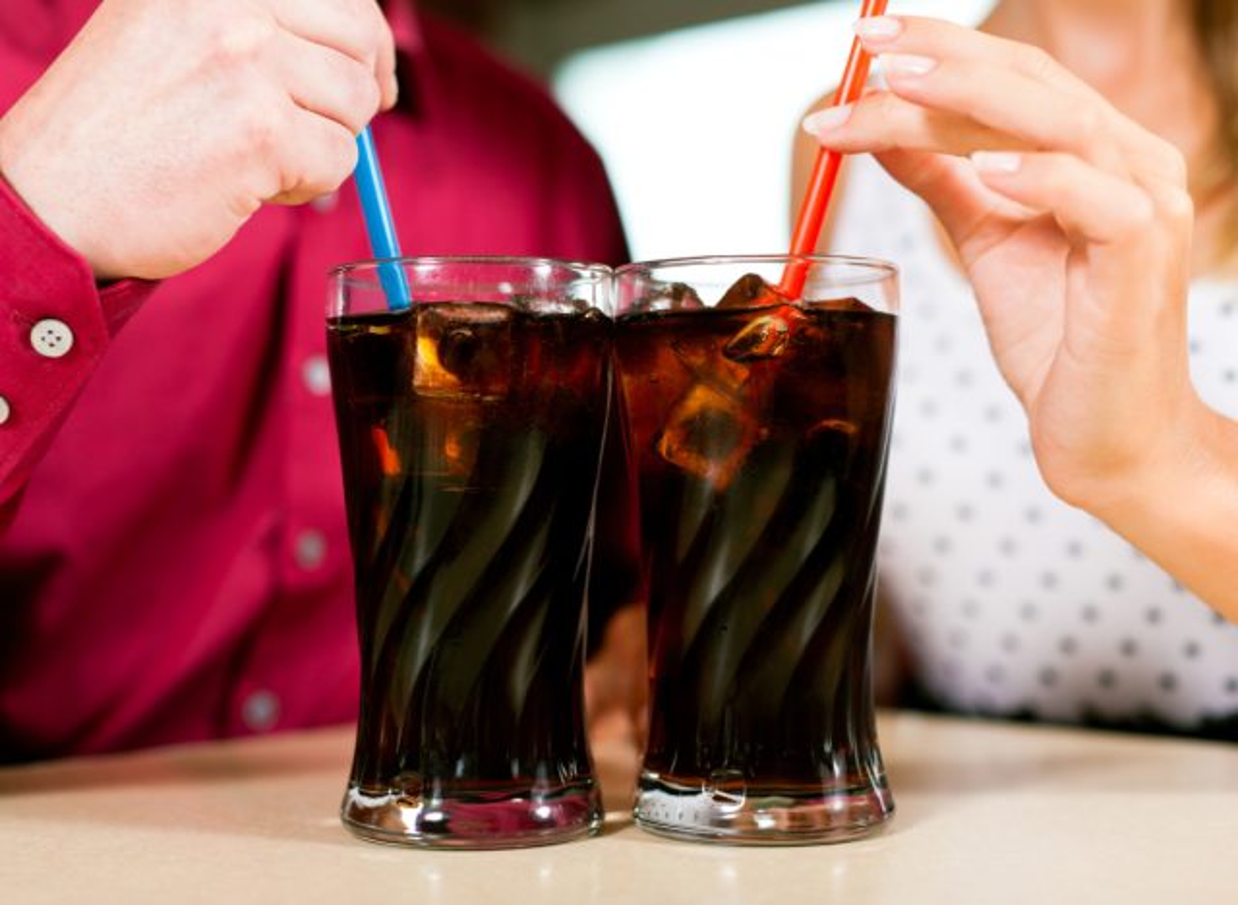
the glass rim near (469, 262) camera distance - 0.583 m.
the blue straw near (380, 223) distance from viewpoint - 0.627 m.
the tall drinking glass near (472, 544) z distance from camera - 0.588 m.
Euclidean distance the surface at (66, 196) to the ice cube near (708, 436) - 0.183 m.
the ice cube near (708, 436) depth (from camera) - 0.591 m.
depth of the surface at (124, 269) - 0.624 m.
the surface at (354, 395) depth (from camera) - 0.595 m.
